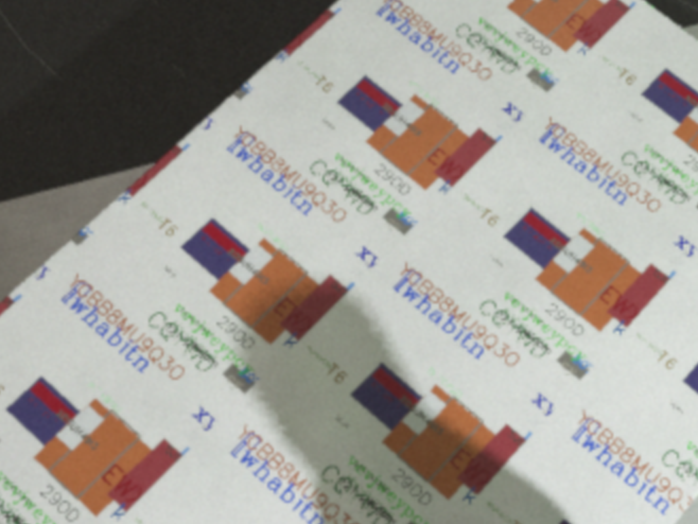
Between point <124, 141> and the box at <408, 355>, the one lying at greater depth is point <124, 141>.
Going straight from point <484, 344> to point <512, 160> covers seven centimetres.
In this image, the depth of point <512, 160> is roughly forty-seven centimetres.
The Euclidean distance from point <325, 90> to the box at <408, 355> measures ten centimetres.
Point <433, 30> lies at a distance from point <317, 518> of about seventeen centimetres.
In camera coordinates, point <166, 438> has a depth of forty-three centimetres.
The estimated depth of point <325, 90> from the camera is forty-eight centimetres.
